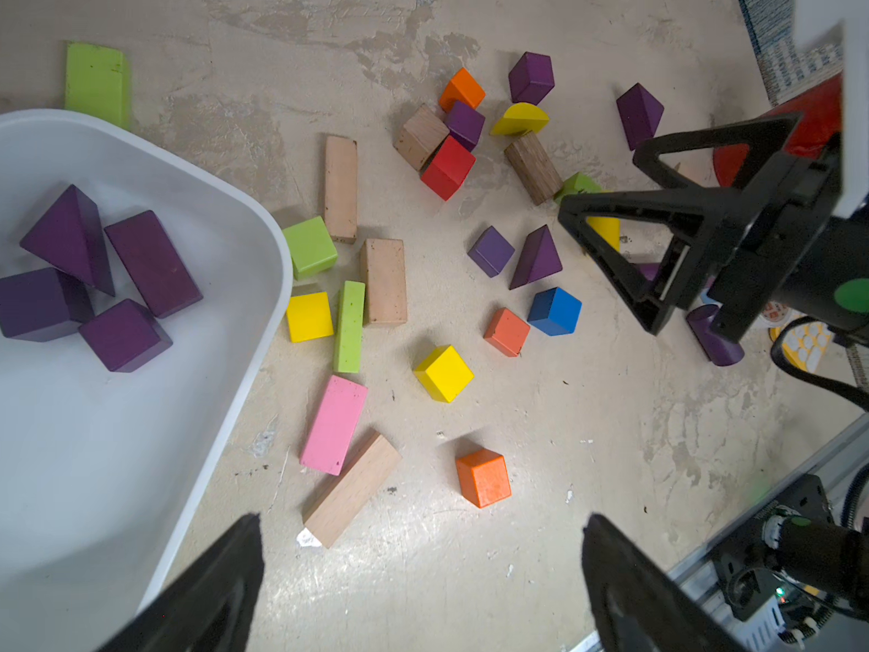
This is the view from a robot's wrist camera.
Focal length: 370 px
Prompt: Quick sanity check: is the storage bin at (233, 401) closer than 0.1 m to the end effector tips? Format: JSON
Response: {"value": false}

